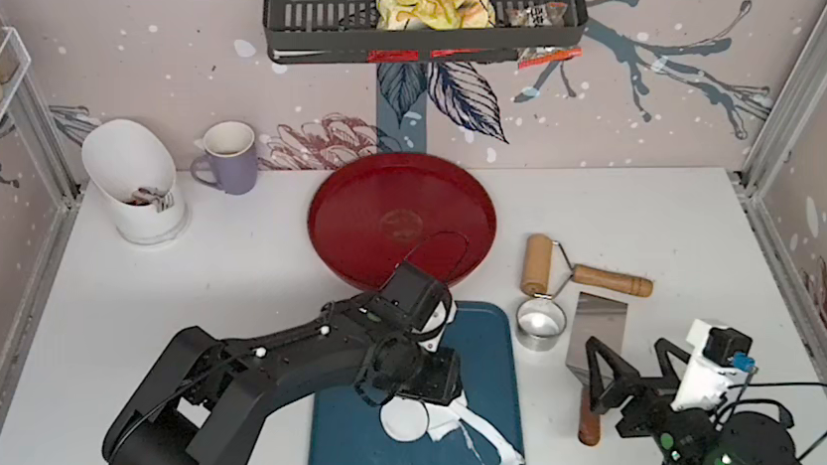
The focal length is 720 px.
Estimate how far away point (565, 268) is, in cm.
110.7
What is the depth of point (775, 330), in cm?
105.1
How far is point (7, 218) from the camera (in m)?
1.12
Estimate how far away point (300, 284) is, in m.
1.13
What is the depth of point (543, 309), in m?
1.05
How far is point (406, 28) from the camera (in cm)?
88.2
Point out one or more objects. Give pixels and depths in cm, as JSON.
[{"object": "wooden dough roller", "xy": [537, 249], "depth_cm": 111.5}, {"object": "purple mug", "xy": [232, 145], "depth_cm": 118.0}, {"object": "white cutlery holder", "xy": [133, 166], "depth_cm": 109.8}]
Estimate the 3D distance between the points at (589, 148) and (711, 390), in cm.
64.4
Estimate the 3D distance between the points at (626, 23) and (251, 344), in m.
0.80
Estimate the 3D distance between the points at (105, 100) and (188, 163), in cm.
17.4
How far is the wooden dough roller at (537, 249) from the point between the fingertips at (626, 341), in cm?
33.4
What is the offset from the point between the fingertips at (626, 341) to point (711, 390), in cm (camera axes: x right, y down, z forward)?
4.3, 3.3, -10.6
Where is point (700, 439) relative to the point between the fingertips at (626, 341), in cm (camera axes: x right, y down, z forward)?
3.0, 7.8, -11.2
